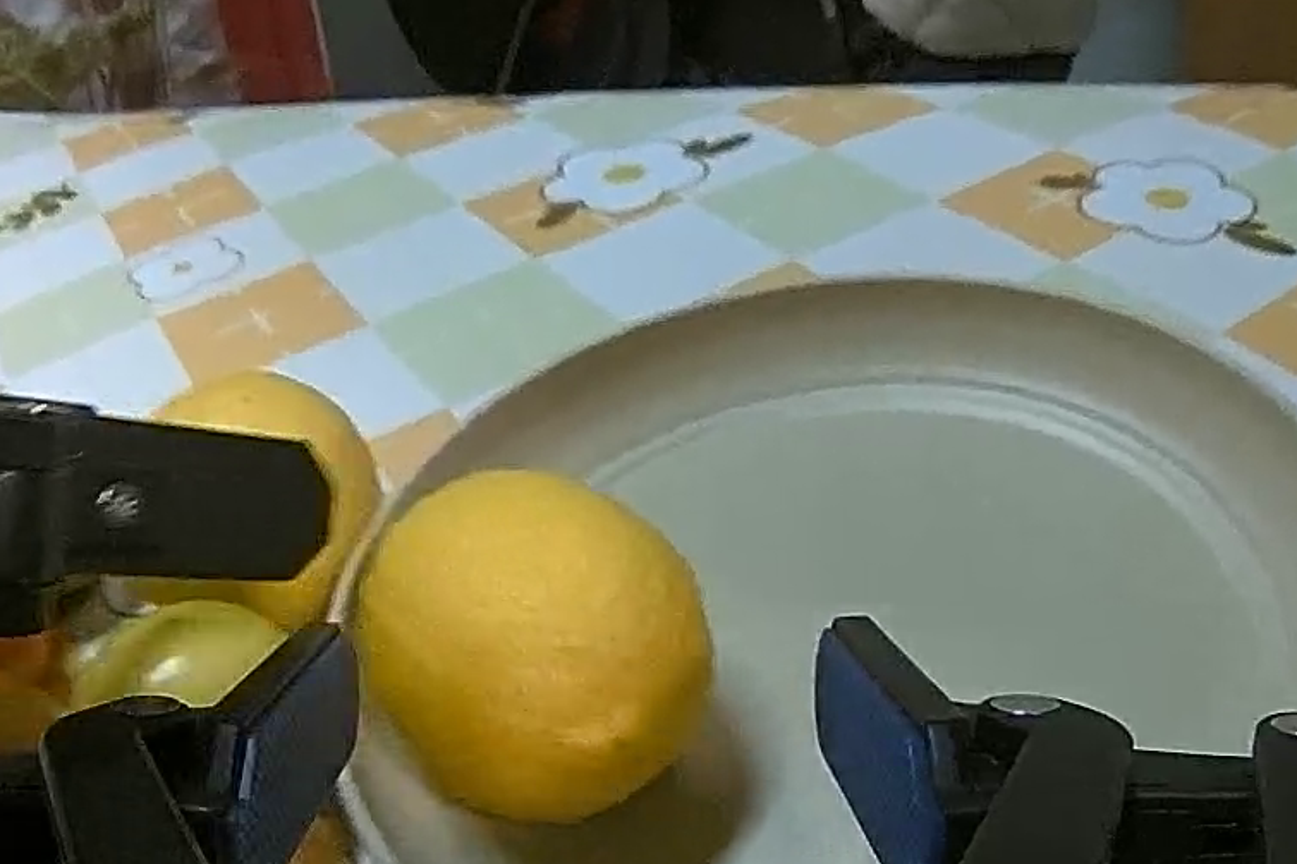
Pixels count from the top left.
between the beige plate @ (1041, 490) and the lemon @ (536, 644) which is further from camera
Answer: the beige plate
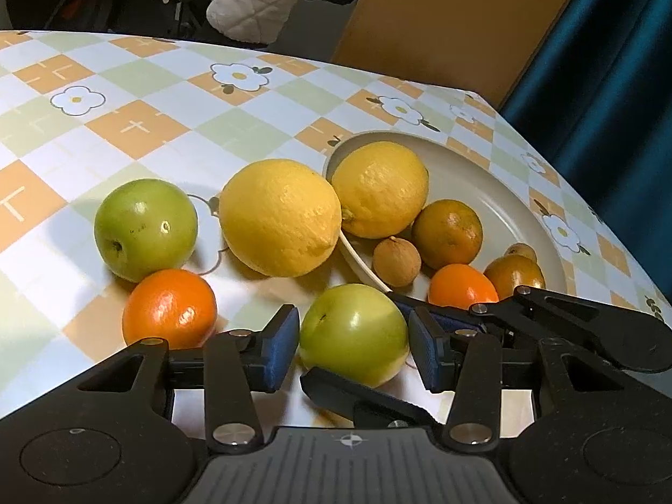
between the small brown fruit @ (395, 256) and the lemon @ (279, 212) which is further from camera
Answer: the small brown fruit
